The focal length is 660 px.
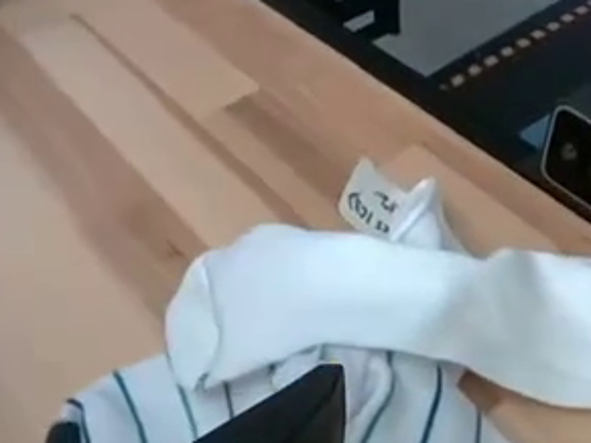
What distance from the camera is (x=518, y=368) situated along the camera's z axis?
0.23 metres

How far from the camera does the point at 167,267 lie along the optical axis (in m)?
0.32

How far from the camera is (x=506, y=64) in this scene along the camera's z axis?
1.67m

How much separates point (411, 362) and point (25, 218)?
226 mm

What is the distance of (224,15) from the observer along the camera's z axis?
464 millimetres

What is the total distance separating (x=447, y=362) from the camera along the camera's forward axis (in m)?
0.23

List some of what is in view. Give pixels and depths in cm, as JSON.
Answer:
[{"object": "plain white sock", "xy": [587, 342], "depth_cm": 24.1}, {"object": "paper tag", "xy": [378, 206], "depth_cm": 29.9}]

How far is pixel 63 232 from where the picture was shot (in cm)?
34.9

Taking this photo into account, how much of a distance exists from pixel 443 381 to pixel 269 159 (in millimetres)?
174

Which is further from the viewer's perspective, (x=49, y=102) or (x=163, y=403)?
(x=49, y=102)

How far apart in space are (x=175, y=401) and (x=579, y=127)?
200 mm

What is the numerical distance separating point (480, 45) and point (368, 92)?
1.49 meters

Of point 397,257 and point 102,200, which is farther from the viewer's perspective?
point 102,200

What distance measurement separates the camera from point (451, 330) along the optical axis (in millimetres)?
221

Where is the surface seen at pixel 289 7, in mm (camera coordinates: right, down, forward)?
(-1, -142, 459)

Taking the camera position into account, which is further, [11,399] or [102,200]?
[102,200]

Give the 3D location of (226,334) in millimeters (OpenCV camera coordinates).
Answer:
(-24, 42, 249)

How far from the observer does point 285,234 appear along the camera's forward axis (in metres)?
0.28
